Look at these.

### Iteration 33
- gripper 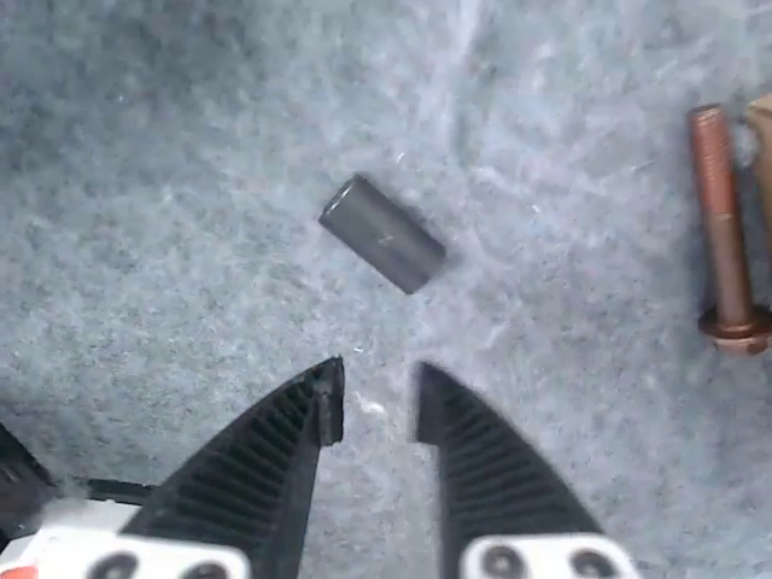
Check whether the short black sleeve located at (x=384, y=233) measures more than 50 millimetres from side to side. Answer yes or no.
No

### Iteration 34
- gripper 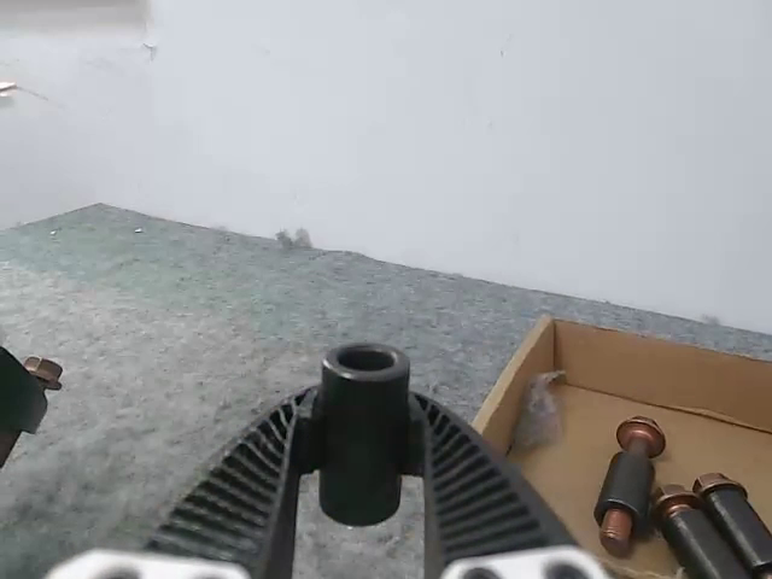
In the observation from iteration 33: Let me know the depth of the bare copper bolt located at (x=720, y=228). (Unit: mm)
160 millimetres
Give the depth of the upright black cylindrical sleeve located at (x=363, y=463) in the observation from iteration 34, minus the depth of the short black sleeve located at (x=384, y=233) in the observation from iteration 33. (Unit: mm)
-51 millimetres
